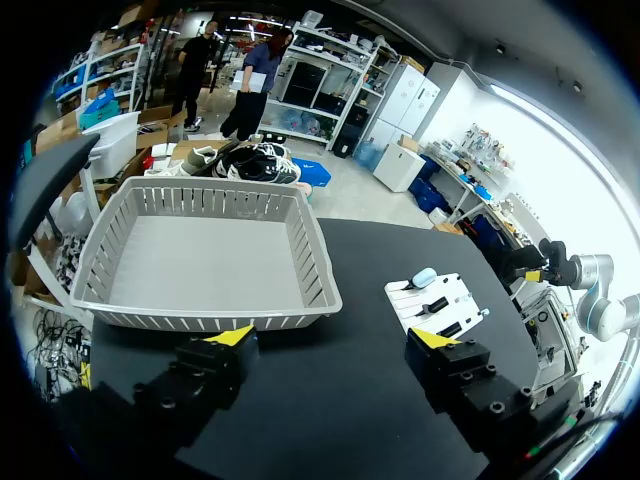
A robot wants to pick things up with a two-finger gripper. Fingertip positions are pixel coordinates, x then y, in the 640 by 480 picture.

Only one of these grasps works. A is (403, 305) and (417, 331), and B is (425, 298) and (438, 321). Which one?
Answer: B

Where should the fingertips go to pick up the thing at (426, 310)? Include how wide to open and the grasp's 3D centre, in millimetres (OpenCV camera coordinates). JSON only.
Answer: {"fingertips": [[425, 298], [437, 322]], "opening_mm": 56, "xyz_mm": [193, 117, 380]}

